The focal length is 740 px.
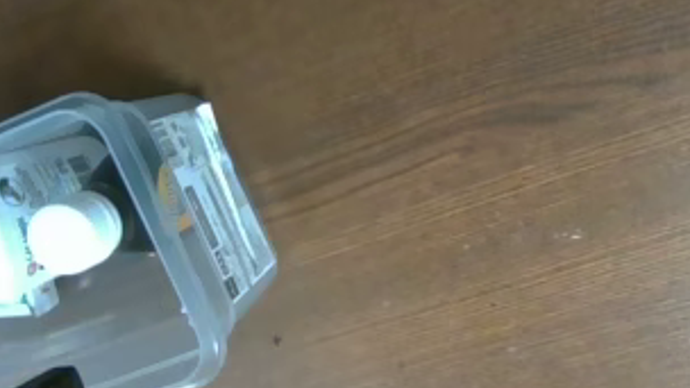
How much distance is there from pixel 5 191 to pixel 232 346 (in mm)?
159

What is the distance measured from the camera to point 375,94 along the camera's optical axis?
374 mm

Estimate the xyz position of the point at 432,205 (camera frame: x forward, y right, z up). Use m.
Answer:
(0.381, 0.046, -0.006)

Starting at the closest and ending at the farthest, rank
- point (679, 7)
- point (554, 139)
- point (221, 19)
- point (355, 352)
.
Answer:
1. point (679, 7)
2. point (554, 139)
3. point (221, 19)
4. point (355, 352)

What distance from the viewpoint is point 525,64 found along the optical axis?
347 mm

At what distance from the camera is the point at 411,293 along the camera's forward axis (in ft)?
1.305

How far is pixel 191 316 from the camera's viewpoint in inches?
12.52

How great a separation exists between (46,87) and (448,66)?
226 mm

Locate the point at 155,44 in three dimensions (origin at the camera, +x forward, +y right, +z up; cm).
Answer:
(40.2, -9.9, 8.0)

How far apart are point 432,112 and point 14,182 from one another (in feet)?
0.623

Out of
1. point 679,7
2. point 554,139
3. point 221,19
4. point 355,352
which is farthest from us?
point 355,352

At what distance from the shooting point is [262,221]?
411 millimetres

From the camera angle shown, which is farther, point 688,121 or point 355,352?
point 355,352

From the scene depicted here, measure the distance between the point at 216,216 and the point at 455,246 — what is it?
120 millimetres

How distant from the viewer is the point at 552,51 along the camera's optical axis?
1.122 ft

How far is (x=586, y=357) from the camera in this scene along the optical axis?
379 mm

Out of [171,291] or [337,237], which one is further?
[171,291]

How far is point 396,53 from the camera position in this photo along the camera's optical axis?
0.365m

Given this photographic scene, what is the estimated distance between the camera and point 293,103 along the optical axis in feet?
1.272

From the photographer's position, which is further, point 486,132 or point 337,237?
point 337,237

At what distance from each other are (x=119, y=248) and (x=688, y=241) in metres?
0.270

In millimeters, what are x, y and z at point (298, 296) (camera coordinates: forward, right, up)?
(418, -24, -55)

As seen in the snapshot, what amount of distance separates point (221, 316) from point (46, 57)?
7.62 inches
